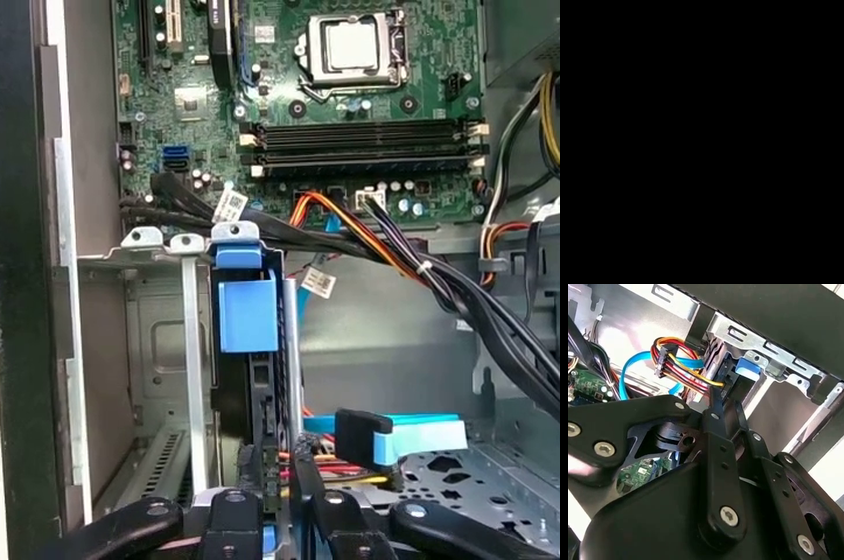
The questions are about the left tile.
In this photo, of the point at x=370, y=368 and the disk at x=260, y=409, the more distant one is the point at x=370, y=368.
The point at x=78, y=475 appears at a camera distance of 15.6 cm.
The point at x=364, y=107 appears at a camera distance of 31.0 cm.
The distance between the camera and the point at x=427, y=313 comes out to 33.9 cm.
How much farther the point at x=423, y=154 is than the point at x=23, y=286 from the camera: 16.4 cm.
